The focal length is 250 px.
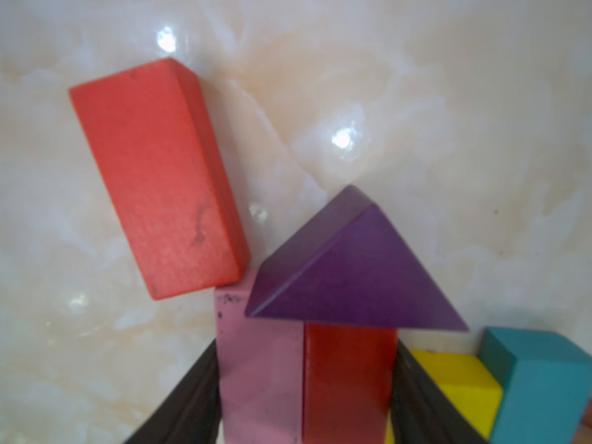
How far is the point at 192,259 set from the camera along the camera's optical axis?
69 millimetres

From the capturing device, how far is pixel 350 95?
7.6 centimetres

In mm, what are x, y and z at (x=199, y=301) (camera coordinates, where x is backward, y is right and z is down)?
(-96, -36, 28)

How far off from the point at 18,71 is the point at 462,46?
0.137m

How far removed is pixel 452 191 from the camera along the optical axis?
8.3 centimetres

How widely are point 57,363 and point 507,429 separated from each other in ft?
0.563

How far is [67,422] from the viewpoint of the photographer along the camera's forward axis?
112 mm

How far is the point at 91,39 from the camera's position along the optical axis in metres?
0.075

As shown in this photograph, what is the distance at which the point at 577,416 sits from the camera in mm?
85

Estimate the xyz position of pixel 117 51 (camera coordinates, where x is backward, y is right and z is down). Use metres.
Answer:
(-0.076, -0.054, -0.048)

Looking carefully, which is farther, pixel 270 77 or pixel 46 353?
pixel 46 353

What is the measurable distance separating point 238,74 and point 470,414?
131mm

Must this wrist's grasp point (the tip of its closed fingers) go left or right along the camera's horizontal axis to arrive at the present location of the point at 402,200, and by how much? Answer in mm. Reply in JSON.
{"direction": "right", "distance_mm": 33}

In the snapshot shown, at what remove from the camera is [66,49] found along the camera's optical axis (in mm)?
76

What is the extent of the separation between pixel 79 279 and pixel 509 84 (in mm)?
160

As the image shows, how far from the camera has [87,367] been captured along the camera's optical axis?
4.13 inches

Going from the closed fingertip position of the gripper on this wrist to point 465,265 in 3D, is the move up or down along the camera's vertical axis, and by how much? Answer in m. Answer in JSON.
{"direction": "up", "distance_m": 0.033}

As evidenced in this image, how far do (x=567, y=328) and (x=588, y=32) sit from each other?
0.097 m

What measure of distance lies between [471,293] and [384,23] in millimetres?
92

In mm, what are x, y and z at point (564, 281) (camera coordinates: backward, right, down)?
(-90, 100, 20)

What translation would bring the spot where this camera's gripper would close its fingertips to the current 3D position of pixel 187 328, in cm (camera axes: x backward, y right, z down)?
(-0.2, -4.6, -0.9)

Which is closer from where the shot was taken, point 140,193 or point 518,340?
point 140,193

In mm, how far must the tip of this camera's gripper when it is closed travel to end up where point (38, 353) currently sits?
106

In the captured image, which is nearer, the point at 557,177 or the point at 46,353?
the point at 557,177

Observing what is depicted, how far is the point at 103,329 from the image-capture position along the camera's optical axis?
10.0 cm
